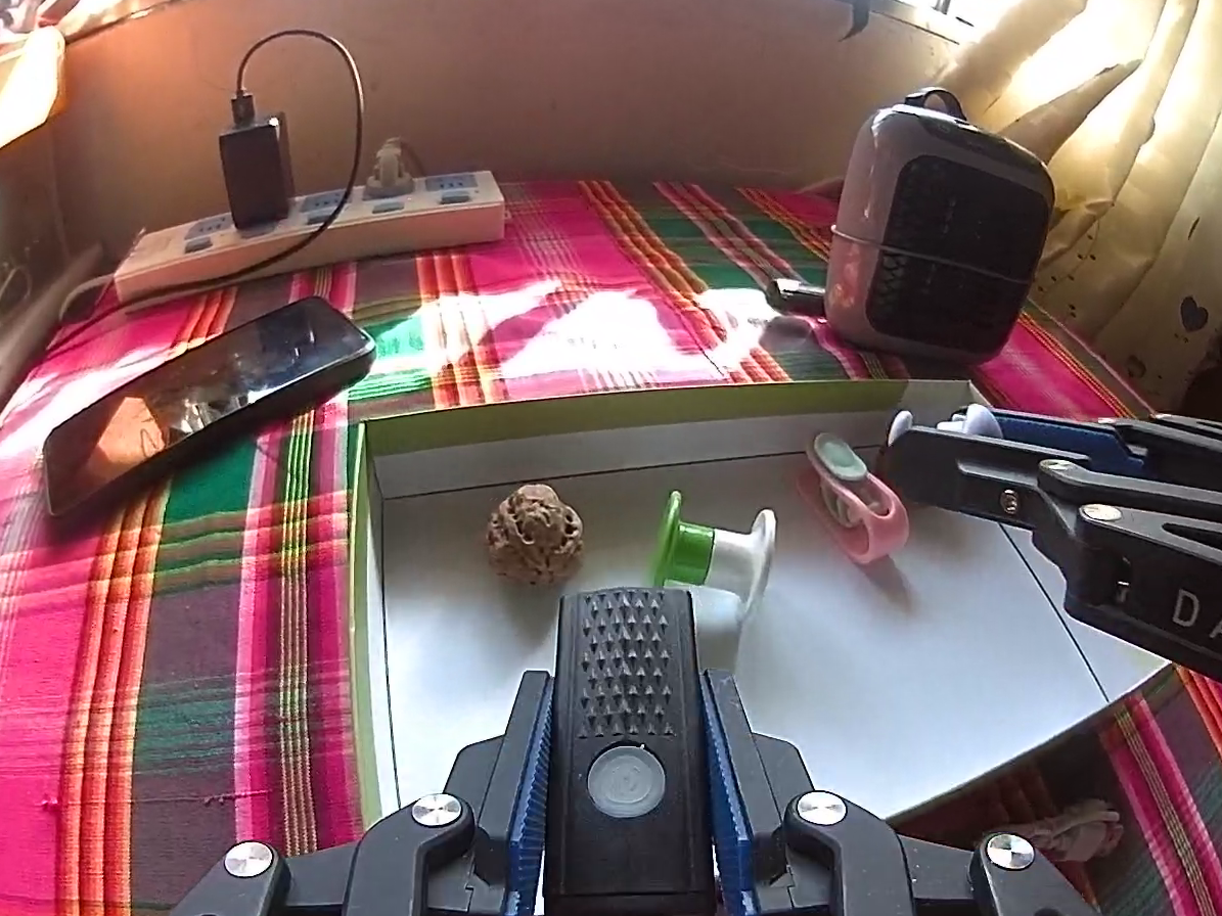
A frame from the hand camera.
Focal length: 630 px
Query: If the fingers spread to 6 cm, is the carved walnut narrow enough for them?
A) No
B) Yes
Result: B) Yes
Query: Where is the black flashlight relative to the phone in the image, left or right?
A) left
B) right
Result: B) right
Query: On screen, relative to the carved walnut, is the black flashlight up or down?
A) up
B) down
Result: B) down
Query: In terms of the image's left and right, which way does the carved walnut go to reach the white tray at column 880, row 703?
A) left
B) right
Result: B) right
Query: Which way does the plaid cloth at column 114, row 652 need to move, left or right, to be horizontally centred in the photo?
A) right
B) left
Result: A) right
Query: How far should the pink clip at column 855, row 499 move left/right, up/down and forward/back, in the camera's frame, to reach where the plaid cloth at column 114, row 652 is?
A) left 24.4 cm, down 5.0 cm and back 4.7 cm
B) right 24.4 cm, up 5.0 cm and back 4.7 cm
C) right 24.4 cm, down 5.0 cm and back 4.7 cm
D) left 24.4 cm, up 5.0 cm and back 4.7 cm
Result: A) left 24.4 cm, down 5.0 cm and back 4.7 cm
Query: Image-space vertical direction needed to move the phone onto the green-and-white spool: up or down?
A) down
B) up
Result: A) down
